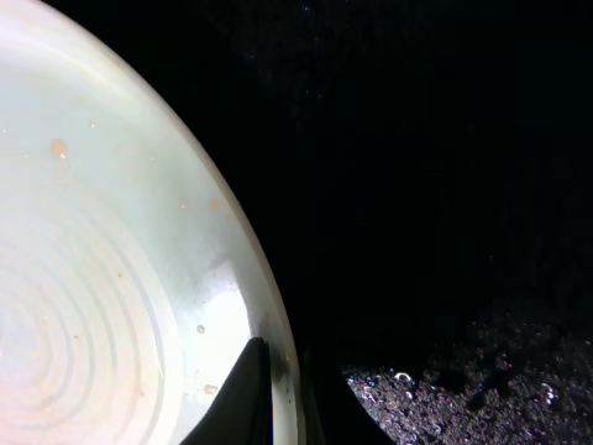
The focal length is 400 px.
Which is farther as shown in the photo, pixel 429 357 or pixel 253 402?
pixel 429 357

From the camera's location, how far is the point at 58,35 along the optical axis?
0.094 m

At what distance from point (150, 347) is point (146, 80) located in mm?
70

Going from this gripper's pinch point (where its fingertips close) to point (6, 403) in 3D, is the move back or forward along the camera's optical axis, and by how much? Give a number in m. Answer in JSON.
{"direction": "forward", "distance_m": 0.028}

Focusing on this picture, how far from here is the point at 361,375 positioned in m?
0.097

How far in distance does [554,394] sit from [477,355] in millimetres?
18

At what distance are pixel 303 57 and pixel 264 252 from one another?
44 millimetres

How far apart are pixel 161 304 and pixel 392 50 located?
8.2cm

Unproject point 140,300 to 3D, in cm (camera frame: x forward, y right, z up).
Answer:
(10.6, -4.2, -2.1)

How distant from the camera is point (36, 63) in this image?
9.7 cm

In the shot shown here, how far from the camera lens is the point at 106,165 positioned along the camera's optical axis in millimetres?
99

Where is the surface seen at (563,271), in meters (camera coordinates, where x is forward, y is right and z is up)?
(0.083, 0.054, -0.010)

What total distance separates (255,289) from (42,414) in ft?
0.286

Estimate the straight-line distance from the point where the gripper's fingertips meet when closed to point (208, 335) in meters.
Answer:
0.020

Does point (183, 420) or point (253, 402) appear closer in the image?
point (253, 402)

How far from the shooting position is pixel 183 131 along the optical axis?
0.309 feet

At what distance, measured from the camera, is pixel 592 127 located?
3.03 inches

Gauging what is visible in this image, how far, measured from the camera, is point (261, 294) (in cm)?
9.6

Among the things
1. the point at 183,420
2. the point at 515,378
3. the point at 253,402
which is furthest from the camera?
the point at 183,420

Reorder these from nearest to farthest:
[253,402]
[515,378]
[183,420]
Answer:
[253,402] < [515,378] < [183,420]

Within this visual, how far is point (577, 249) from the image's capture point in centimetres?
8.2

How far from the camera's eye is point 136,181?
3.87 inches

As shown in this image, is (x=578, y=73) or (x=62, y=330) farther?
(x=62, y=330)

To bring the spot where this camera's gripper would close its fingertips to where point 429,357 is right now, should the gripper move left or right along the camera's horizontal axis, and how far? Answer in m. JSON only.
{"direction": "right", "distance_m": 0.036}

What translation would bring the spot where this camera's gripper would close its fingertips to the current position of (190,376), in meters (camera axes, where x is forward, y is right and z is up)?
(0.013, -0.023, -0.008)

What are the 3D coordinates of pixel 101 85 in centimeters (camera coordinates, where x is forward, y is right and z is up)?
(9.5, -4.8, 3.4)

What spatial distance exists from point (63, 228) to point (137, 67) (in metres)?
0.048
